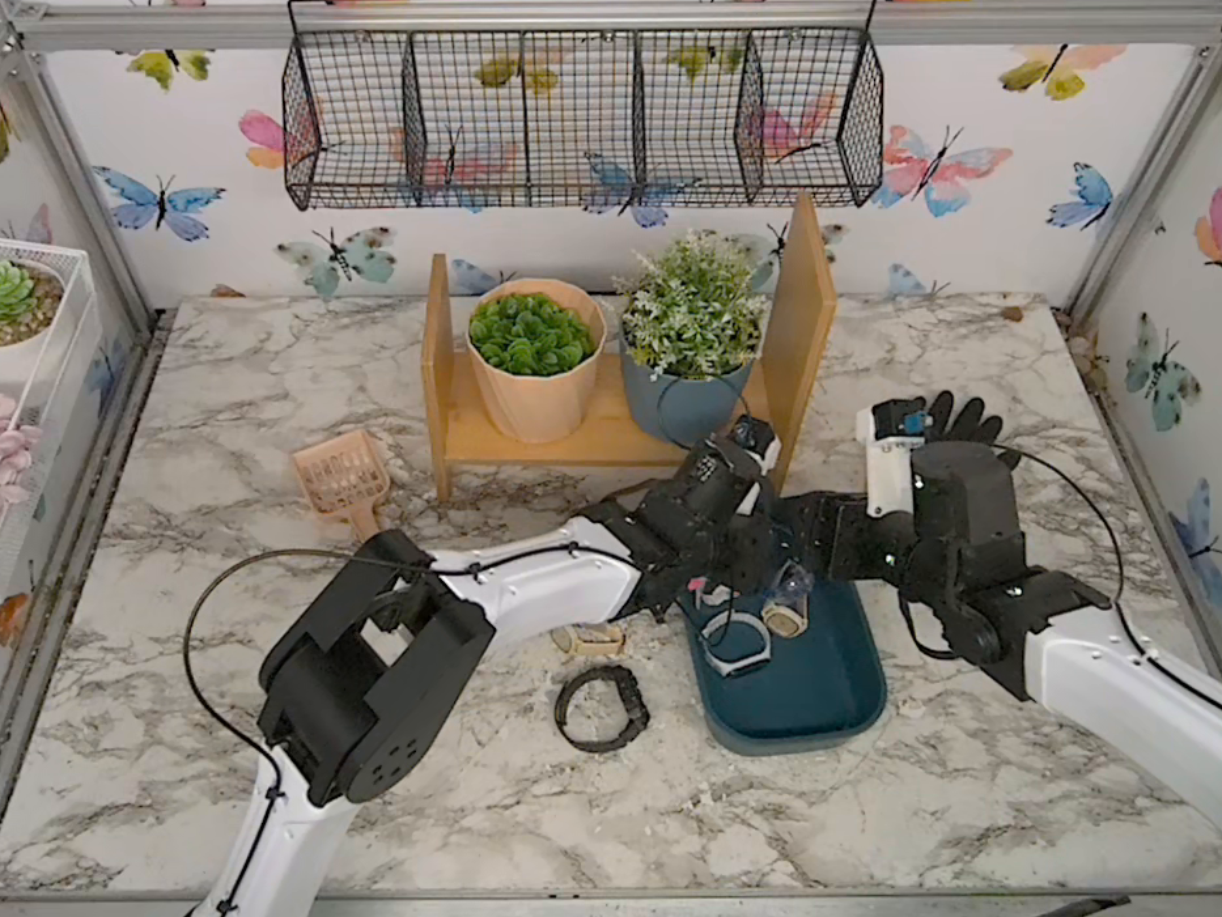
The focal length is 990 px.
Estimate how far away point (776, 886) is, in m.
0.824
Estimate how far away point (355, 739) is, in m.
0.528
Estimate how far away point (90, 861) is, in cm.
83.2
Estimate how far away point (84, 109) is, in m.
1.041
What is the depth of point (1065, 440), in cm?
111.0
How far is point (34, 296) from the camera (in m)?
0.744
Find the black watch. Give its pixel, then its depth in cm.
(637, 721), 87.1 cm
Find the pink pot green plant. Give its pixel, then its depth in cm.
(534, 344), 93.2 cm
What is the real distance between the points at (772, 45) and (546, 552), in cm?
57.9
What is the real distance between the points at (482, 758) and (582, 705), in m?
0.103
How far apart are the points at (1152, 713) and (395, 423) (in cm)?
79.6
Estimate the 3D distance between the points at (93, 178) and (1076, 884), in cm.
119.1
